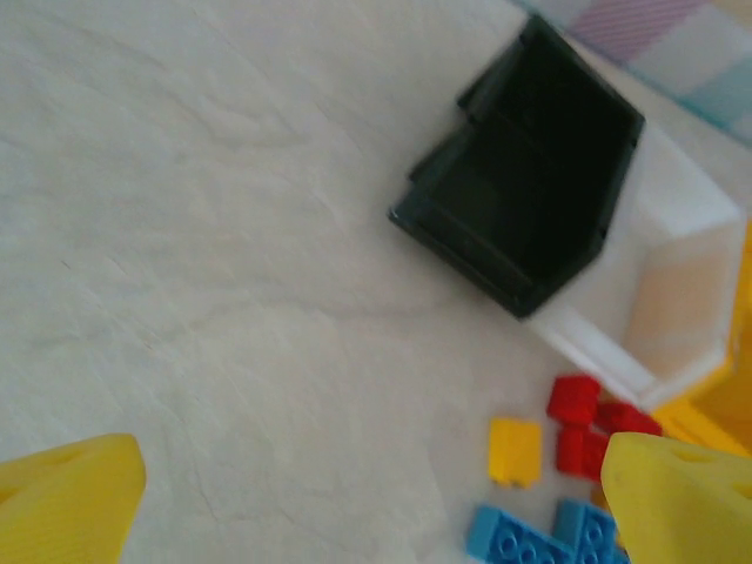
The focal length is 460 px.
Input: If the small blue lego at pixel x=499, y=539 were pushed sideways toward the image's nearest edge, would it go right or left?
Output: right
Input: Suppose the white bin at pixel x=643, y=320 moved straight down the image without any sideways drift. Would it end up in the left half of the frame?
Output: no
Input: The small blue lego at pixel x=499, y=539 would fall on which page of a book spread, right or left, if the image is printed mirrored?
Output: left
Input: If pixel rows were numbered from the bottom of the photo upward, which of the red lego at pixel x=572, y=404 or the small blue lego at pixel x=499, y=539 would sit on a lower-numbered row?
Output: the small blue lego
